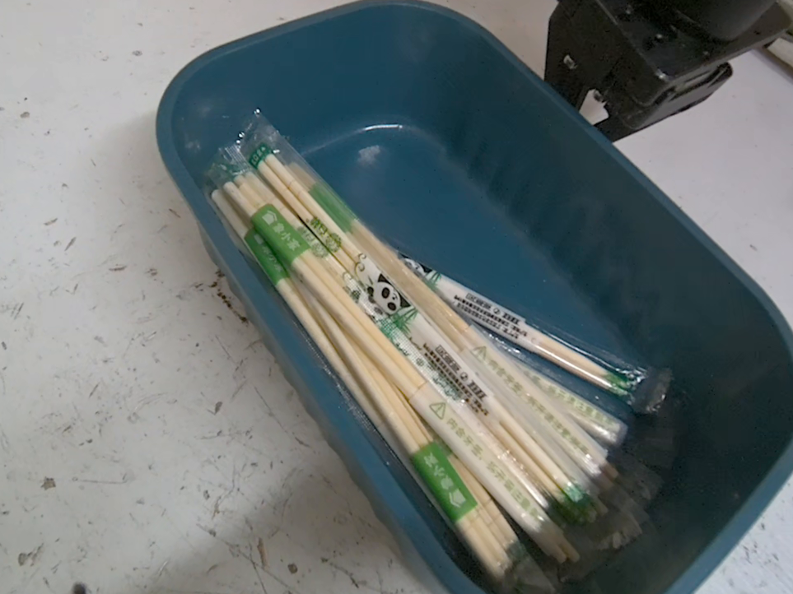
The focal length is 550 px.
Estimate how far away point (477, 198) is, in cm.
30.4
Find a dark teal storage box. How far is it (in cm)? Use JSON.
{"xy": [454, 151], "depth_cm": 31.3}
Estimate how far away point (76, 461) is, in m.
0.209
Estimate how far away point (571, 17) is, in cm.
22.7
